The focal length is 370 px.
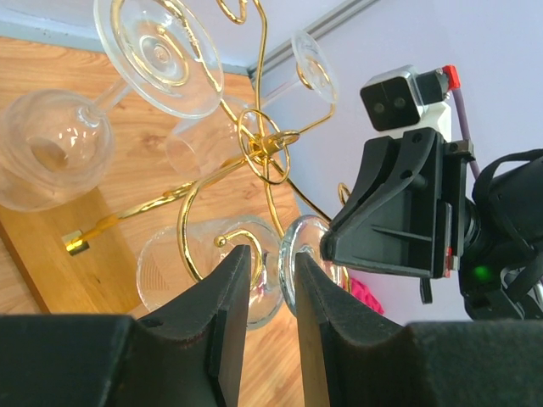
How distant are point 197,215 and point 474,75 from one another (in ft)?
1.939

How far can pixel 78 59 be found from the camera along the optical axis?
1.751ft

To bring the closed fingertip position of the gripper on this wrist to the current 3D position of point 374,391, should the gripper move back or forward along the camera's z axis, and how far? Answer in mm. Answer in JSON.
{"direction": "back", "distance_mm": 106}

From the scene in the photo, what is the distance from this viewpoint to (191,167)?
0.645 metres

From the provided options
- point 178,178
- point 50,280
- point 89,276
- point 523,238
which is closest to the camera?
point 523,238

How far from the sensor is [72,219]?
0.436 meters

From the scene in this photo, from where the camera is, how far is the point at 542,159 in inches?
10.46

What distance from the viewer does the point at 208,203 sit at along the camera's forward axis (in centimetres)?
65.3

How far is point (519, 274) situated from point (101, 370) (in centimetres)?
35.3

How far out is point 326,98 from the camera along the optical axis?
32.0 centimetres

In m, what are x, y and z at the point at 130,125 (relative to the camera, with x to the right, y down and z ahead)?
(-0.221, -0.123, 0.571)

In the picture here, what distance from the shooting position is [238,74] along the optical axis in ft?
2.844

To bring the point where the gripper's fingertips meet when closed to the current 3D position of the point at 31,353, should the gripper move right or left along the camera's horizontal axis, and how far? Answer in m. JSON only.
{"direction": "left", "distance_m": 0.020}

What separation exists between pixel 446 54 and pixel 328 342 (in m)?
0.814

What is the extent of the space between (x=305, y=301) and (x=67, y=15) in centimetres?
59.6

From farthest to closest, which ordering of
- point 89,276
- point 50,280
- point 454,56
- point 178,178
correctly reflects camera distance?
point 454,56
point 178,178
point 89,276
point 50,280

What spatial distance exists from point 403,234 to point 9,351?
0.730 ft

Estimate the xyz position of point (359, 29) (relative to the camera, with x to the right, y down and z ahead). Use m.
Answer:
(0.192, -0.381, 0.800)

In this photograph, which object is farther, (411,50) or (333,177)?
(333,177)

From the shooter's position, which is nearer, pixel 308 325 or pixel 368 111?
pixel 308 325

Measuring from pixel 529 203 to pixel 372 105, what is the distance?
0.456 ft

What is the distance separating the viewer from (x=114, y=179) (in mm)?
520

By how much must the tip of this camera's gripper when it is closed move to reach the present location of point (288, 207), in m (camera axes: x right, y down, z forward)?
(0.039, -0.011, 0.709)

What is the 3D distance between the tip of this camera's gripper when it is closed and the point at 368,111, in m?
0.197

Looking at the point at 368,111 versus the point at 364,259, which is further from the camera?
the point at 368,111

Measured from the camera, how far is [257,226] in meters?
0.209

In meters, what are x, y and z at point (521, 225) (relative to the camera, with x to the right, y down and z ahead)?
(0.192, 0.017, 0.278)
